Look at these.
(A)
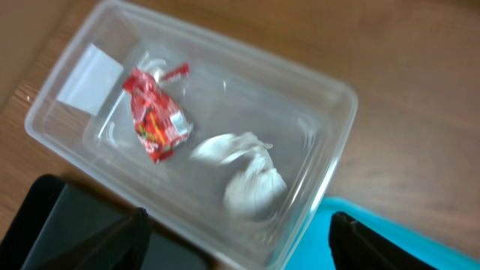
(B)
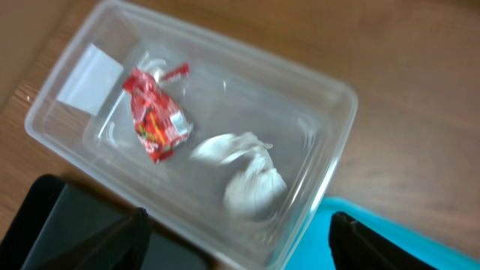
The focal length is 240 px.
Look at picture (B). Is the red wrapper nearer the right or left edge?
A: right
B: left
B: left
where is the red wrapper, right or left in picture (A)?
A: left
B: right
A: left
